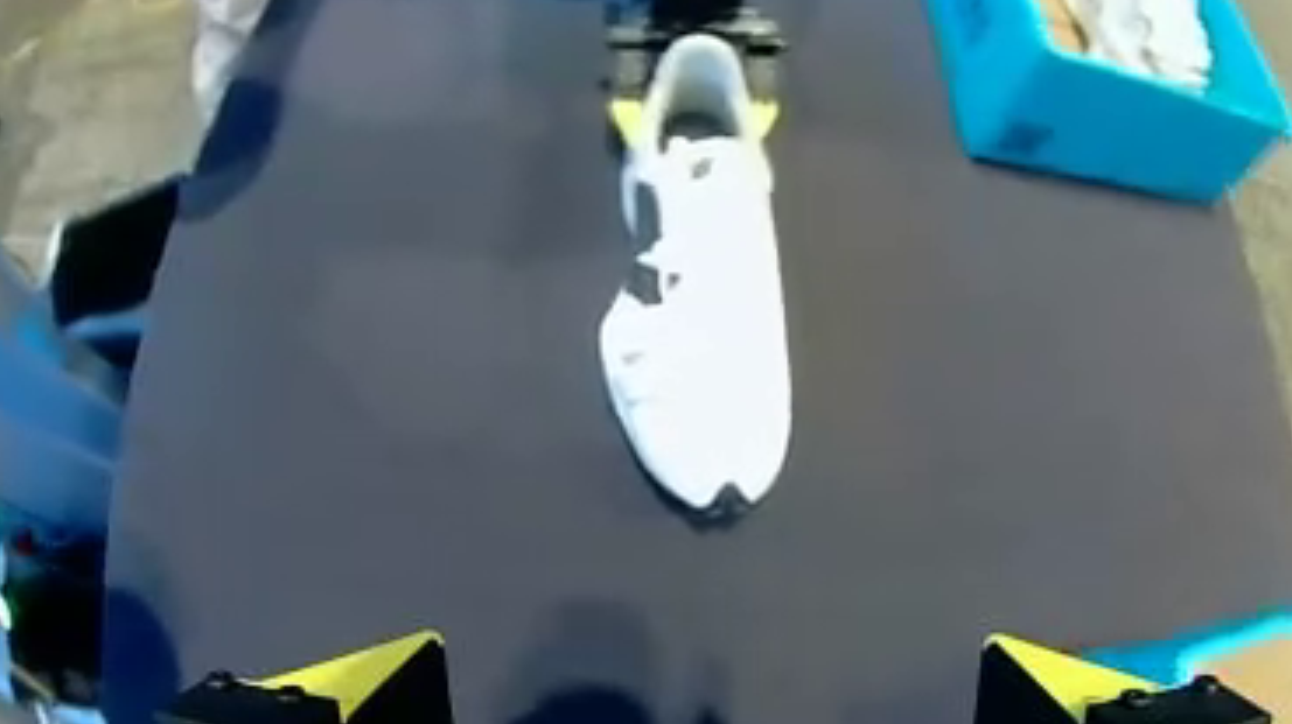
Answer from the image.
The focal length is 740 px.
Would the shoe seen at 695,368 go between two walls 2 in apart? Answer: no
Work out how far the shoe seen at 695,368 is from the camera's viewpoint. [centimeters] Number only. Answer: 40.3
